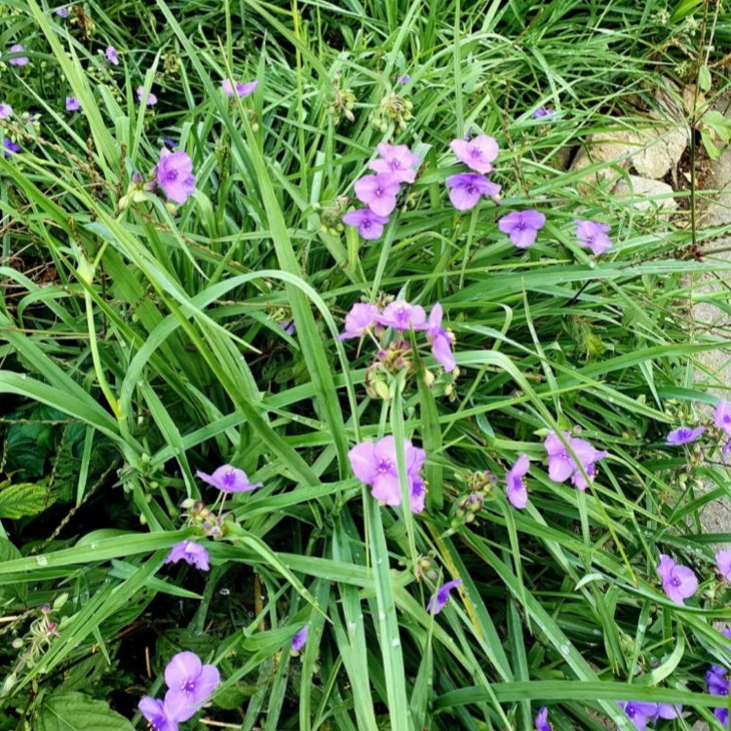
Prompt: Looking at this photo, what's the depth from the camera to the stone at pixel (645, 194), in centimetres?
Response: 115.7 centimetres

